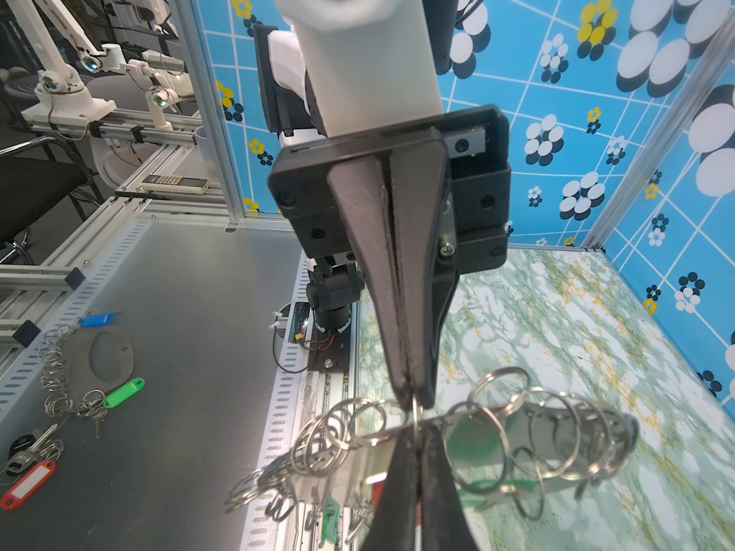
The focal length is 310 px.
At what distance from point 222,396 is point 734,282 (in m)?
0.976

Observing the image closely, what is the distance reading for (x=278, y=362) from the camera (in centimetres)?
56.1

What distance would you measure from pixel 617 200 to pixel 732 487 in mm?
643

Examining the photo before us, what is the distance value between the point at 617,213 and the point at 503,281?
42.3cm

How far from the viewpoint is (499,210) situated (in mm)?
140

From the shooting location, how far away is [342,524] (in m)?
0.407

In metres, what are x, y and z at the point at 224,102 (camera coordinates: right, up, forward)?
(-0.278, 0.327, 0.660)

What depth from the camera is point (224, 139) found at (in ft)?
2.317

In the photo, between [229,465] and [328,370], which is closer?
[229,465]

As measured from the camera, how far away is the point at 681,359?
58.6 cm

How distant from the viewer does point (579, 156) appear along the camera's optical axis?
710 mm

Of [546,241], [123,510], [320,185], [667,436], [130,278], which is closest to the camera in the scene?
[320,185]

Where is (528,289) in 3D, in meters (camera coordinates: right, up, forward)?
(0.397, -0.033, 0.704)

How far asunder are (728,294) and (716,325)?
0.066 meters

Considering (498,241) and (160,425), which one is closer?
(498,241)

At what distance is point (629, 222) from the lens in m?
0.766

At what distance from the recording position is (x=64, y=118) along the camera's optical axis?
1004 millimetres
